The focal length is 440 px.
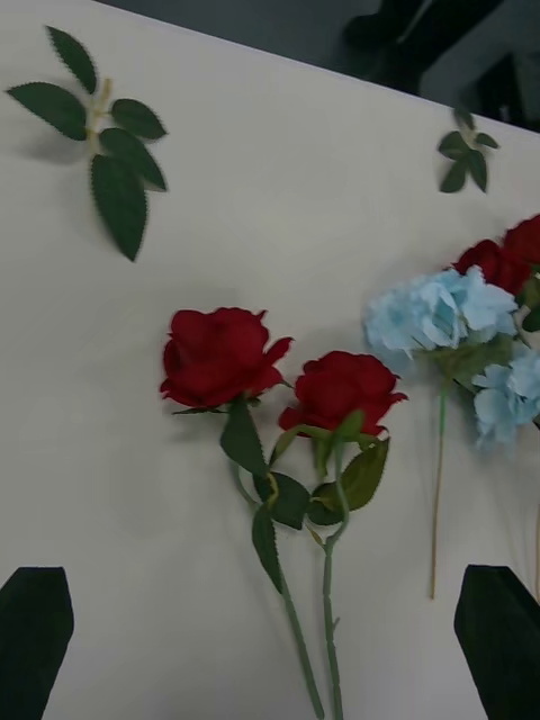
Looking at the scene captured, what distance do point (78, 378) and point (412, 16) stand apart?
2.096 m

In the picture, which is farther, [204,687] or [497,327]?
[497,327]

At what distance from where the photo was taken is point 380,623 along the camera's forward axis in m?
0.369

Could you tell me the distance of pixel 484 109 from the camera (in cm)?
214.9

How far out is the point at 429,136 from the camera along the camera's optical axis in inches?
21.42

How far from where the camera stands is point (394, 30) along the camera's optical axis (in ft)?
5.849

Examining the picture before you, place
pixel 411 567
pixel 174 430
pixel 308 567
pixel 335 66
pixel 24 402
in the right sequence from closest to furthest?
1. pixel 24 402
2. pixel 174 430
3. pixel 308 567
4. pixel 411 567
5. pixel 335 66

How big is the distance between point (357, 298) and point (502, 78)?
232.3 cm

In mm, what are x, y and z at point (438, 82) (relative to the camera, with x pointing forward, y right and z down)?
(2025, 792, -1290)

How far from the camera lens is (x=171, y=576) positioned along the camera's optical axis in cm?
29.3

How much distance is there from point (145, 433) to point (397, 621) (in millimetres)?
274

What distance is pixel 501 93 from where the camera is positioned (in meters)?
2.076

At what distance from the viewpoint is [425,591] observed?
401mm

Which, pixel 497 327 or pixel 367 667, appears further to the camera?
pixel 497 327

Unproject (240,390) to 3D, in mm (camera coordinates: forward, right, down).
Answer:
(278, -17, 19)

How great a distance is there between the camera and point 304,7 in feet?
5.469

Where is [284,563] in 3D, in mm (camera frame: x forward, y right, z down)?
(336, 13, 155)

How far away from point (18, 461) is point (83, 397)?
0.053m

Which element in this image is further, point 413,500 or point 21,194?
point 413,500

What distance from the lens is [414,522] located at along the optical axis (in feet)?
1.346

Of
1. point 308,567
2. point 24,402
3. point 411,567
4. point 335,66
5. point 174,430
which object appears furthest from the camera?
point 335,66

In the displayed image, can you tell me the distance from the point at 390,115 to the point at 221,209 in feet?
0.929

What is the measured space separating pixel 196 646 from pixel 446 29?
206.6 centimetres
